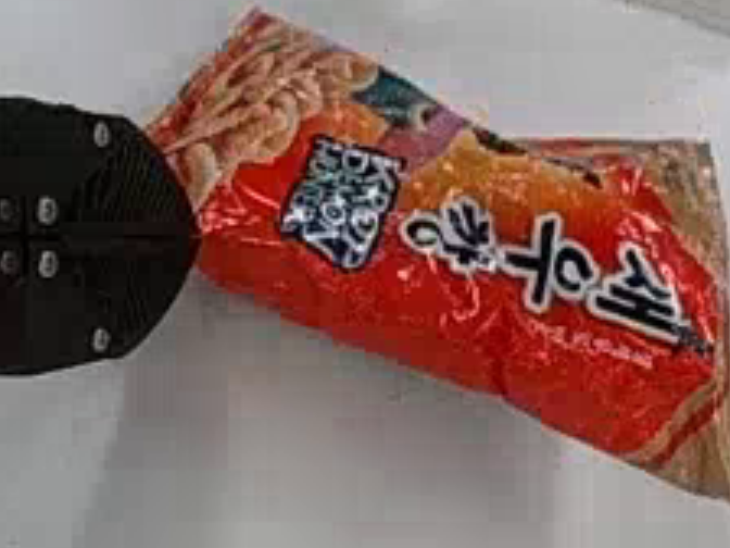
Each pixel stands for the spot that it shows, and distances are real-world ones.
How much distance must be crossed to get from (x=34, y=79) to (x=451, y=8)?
0.252 meters

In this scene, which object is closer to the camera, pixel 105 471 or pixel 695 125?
pixel 105 471

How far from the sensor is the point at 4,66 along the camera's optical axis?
275 millimetres

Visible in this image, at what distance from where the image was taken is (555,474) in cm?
25.1

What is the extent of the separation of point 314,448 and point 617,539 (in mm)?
111

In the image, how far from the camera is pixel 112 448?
205 millimetres

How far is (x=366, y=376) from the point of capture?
24.8 centimetres

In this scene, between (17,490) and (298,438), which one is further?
(298,438)

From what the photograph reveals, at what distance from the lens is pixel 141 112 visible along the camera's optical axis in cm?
28.7

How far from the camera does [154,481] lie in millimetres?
203

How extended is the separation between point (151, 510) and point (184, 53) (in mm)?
202

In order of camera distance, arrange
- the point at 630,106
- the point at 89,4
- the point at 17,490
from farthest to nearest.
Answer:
the point at 630,106
the point at 89,4
the point at 17,490

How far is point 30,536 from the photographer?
0.185 meters

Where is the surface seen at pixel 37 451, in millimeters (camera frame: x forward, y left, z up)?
(200, 88, -48)

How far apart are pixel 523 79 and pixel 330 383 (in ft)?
0.813

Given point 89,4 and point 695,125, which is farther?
point 695,125

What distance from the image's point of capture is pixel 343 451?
9.01 inches

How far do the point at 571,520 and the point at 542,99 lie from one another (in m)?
0.247

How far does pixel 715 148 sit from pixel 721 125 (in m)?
0.034

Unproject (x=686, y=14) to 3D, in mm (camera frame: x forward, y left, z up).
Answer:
(557, -266, 215)

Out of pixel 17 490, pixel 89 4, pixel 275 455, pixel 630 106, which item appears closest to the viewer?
pixel 17 490

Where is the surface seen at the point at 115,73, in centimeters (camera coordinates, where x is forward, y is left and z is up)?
(29.5, 10.3, 8.4)

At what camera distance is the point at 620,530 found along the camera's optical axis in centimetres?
24.7
